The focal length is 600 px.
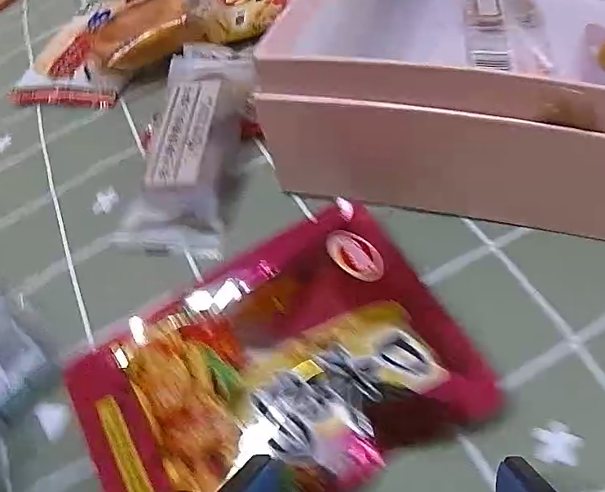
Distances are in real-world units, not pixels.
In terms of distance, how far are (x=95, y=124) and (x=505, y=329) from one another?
0.241m

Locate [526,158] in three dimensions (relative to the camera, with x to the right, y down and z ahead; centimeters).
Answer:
(7.4, -3.1, 19.4)

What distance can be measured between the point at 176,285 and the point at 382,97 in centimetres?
10.7

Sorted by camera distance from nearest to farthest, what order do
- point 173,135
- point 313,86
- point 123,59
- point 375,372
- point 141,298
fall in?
point 375,372, point 313,86, point 141,298, point 173,135, point 123,59

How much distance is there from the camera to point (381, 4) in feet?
1.018

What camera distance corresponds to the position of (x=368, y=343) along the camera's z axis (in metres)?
0.187

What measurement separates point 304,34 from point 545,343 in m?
0.148

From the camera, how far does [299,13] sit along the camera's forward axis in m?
0.227

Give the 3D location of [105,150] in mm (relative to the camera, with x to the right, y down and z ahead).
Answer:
(-103, -51, 303)

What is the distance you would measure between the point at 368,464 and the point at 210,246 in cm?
11.3

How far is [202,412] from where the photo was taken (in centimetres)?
18.5

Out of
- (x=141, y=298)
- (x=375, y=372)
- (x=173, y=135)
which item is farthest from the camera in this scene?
(x=173, y=135)

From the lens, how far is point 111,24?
1.060 ft

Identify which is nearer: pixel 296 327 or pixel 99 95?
pixel 296 327

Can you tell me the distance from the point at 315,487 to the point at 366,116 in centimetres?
12.2

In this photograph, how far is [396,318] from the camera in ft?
0.628

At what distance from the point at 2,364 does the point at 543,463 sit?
19.7cm

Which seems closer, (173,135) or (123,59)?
(173,135)

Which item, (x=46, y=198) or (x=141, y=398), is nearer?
(x=141, y=398)

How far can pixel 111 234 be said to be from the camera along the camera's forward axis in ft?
0.863

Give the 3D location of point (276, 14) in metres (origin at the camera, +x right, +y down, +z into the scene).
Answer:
(-0.016, -0.121, 0.303)

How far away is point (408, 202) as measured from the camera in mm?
233

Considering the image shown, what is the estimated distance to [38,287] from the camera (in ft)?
0.831
